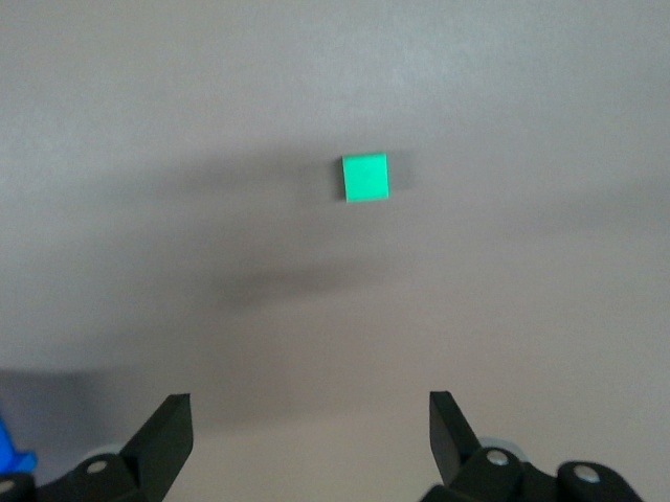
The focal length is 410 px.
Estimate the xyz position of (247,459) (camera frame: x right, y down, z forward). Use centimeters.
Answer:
(-10.5, 24.2, 47.0)

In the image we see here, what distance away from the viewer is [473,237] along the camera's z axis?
0.378 metres

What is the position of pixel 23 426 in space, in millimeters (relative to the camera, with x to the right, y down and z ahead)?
(-358, 198, 458)

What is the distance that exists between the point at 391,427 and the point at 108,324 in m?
0.322

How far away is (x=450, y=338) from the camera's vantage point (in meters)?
0.413

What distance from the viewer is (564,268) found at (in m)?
0.387

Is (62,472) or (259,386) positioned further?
(62,472)

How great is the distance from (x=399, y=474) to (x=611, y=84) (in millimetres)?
453

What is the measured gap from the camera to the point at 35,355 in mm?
427

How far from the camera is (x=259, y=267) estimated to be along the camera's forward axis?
390 millimetres

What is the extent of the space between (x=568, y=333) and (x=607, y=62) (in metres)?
0.252

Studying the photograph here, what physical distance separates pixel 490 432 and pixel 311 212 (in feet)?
1.050

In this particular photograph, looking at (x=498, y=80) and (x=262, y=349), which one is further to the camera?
(x=262, y=349)

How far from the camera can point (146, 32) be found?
324 millimetres

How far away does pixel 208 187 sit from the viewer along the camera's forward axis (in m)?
0.365

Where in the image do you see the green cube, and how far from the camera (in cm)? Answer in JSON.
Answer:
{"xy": [365, 176], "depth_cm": 33.9}

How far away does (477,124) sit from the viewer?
344 millimetres

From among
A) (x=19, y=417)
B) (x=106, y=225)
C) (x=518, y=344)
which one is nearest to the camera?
(x=106, y=225)
